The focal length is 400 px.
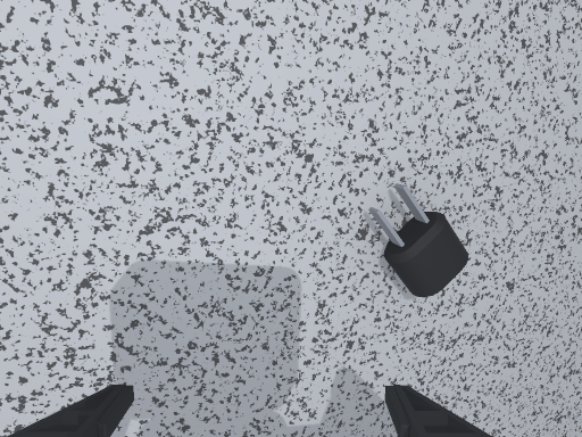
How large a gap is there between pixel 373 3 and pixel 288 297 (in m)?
0.105

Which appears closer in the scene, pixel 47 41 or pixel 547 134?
pixel 47 41

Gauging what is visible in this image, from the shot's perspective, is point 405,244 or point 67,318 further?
point 405,244

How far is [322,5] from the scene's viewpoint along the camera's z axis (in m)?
0.128

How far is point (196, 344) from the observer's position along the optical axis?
140 mm

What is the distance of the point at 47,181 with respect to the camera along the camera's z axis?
0.114m

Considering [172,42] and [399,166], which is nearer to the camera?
[172,42]

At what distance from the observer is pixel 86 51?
4.33 inches

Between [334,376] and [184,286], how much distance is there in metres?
0.073

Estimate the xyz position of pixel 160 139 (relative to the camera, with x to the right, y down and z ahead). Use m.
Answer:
(-0.039, -0.024, 0.121)

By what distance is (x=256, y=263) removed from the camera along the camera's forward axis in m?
0.141

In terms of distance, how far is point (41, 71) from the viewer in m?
0.108

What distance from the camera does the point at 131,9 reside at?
0.111m

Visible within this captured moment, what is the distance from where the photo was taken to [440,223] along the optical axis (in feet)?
0.474

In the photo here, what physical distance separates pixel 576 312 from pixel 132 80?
22.8 cm

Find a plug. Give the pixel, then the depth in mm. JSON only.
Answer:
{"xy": [422, 248], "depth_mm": 142}

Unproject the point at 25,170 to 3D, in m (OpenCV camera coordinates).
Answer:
(-0.073, -0.013, 0.112)

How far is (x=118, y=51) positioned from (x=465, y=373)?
0.628ft
